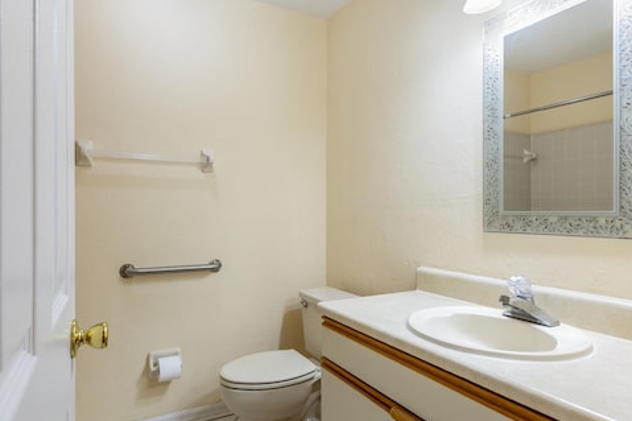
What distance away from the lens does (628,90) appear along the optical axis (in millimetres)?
1044

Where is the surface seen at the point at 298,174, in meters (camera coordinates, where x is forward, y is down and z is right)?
(2.23, -0.21, -0.11)

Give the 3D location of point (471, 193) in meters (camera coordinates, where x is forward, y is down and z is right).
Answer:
(1.45, -0.06, 0.60)

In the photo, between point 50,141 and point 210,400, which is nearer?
point 50,141

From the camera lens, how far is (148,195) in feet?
5.86

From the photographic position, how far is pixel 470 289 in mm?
1383

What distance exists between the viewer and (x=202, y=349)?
6.26ft

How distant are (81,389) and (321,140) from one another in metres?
1.83

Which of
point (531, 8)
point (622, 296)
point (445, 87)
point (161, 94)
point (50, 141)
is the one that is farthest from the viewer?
point (161, 94)

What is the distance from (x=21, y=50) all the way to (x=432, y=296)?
4.76 ft

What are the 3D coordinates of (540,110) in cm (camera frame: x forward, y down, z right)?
(126, -33, 74)

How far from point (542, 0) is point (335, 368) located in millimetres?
1395

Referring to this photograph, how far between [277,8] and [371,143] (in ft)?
3.24

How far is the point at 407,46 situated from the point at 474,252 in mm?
983

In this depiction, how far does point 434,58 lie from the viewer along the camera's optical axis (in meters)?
1.60

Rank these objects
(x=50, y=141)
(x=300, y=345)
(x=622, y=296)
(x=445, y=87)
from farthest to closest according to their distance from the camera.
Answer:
(x=300, y=345) > (x=445, y=87) > (x=622, y=296) > (x=50, y=141)

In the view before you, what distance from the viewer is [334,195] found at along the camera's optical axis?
2236 mm

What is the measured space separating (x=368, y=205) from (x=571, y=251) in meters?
0.96

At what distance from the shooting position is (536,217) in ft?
4.11

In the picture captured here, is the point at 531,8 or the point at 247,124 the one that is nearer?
the point at 531,8

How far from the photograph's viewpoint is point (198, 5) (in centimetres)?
192

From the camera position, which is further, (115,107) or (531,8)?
(115,107)

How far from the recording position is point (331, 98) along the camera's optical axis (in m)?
2.28
